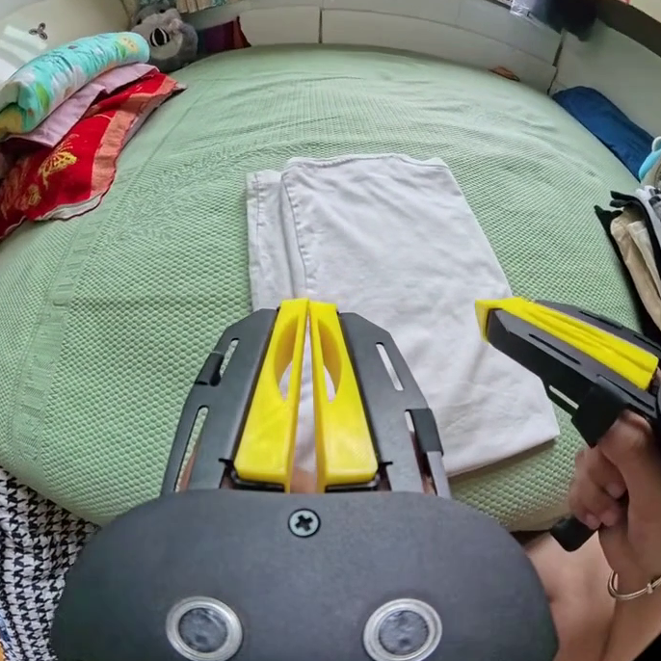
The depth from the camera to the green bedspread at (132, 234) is 27.5 cm.
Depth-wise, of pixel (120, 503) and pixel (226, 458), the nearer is pixel (226, 458).
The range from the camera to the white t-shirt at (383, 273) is 25.3 cm.
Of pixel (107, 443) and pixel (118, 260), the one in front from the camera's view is pixel (107, 443).
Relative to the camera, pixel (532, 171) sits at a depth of 36.1 cm.
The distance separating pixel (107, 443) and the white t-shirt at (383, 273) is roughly 31.3 cm.
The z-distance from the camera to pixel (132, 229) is 28.0 cm.
